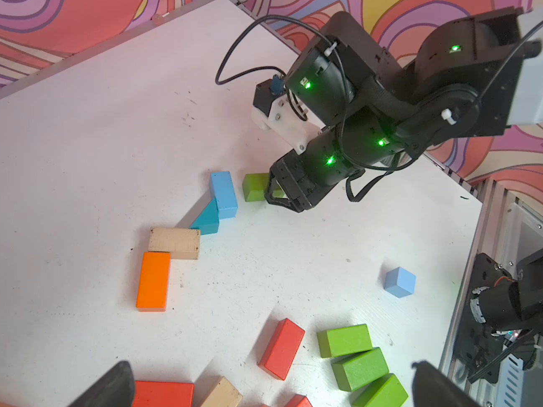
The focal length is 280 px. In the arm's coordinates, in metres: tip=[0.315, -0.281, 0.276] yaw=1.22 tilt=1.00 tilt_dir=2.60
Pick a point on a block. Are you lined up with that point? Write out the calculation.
Block: pixel (255, 187)
Going straight down, the gripper lands at: (204, 380)
Error right in the image ≈ 0.045 m
Error up in the image ≈ 0.231 m
Image right, in the arm's axes = (cos(yaw), sin(yaw)) = (cos(1.22), sin(1.22)) = (0.344, 0.939)
Image up, in the arm's axes = (-sin(yaw), cos(yaw)) = (-0.939, 0.344)
Move = error right × image right + error up × image up = 0.045 × (0.344, 0.939) + 0.231 × (-0.939, 0.344) = (-0.201, 0.122) m
New position = tip + move = (0.315, -0.281) + (-0.201, 0.122) = (0.114, -0.159) m
Distance to move = √((-0.201)² + 0.122²) = 0.235 m
Lined up (within 0.02 m)? 0.235 ≥ 0.02, so no
